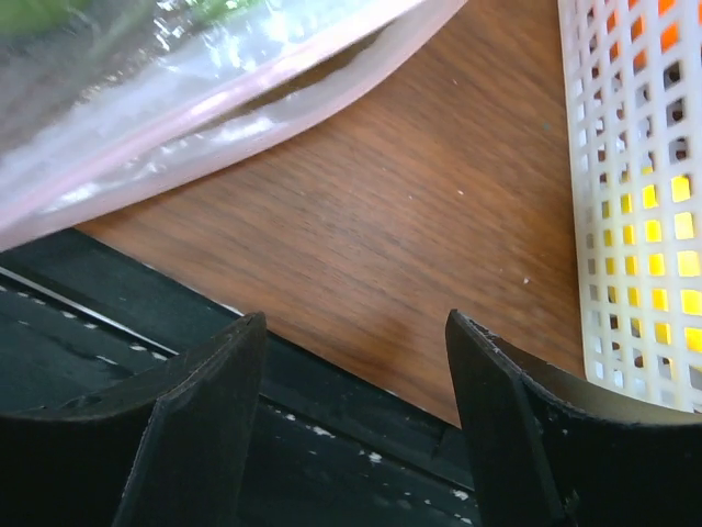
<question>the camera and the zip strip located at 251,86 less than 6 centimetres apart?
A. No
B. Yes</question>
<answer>A.</answer>
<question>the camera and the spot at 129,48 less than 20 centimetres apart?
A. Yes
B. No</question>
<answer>A.</answer>
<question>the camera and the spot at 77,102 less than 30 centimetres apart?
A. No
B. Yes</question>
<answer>B.</answer>
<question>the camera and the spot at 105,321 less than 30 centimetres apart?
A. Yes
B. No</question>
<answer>A.</answer>
